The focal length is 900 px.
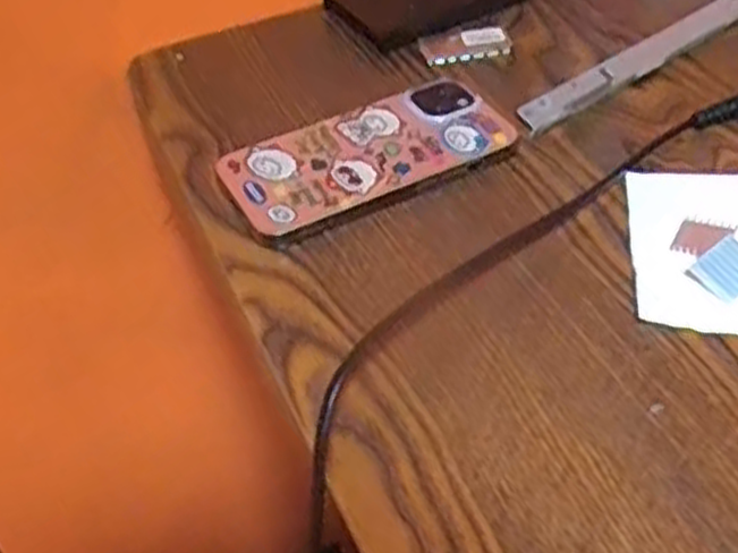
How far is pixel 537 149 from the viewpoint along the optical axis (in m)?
0.435

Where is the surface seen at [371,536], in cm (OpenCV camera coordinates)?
(0.1, 8.8, 30.6)

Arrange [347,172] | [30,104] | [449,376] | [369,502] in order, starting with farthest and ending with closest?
[30,104]
[347,172]
[449,376]
[369,502]

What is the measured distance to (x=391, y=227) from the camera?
1.329 ft

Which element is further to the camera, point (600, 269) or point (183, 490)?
point (183, 490)

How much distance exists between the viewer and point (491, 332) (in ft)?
1.202

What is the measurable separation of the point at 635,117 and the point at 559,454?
0.202 meters

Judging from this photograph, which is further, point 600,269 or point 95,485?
point 95,485

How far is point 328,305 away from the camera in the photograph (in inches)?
15.01

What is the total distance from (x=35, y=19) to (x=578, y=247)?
0.940 ft

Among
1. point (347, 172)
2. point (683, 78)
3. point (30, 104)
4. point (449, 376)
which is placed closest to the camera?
point (449, 376)

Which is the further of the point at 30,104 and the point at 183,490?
the point at 183,490

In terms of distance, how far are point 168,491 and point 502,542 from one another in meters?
0.708

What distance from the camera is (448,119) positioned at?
440 mm

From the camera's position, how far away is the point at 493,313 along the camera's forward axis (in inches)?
14.71

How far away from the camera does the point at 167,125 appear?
465mm

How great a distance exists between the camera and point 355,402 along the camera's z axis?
0.340 meters

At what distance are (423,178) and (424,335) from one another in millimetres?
89

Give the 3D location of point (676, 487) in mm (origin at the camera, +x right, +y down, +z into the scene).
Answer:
(107, 74, 312)

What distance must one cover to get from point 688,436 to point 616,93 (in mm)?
202

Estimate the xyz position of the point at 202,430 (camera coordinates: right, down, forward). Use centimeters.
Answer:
(-16.9, 15.6, 91.9)

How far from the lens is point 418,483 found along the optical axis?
1.043 feet

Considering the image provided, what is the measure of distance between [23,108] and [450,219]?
11.31 inches
